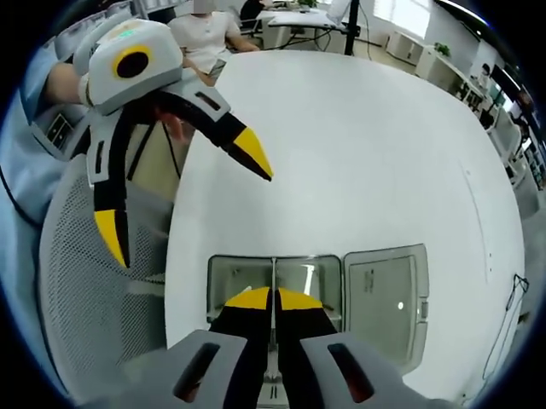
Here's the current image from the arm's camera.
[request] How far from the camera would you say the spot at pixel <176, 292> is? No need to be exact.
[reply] 18 cm.
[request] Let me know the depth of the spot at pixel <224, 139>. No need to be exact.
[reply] 14 cm.
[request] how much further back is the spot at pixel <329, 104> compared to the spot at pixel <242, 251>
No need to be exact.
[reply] 9 cm.
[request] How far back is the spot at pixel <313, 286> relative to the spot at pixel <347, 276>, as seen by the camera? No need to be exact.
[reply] 3 cm.
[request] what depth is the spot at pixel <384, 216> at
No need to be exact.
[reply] 20 cm.
